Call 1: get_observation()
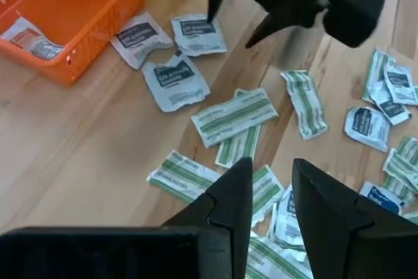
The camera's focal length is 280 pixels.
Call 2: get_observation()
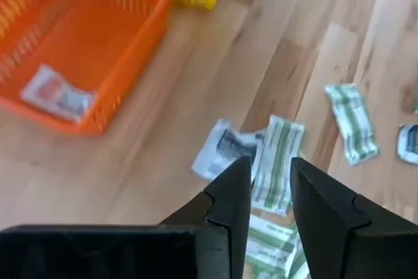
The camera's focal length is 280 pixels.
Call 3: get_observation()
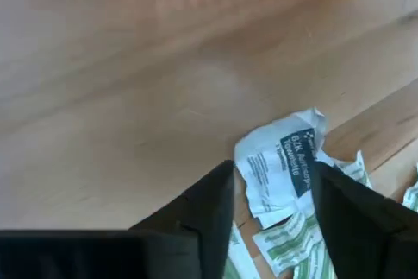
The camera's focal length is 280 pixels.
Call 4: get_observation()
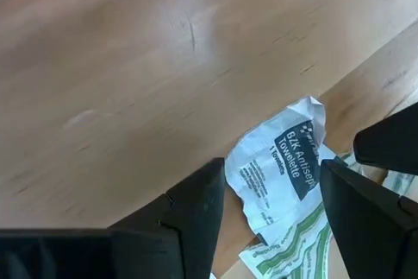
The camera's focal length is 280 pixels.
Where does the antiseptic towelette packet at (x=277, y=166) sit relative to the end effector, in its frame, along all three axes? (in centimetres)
0.2 right / 0.0 up / 0.6 forward

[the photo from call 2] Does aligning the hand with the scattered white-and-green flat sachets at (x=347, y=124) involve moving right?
yes

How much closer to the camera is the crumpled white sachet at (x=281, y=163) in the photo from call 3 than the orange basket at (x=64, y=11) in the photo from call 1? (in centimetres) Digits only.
11.8

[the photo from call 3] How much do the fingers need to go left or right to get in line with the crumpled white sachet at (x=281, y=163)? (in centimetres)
0.8 right

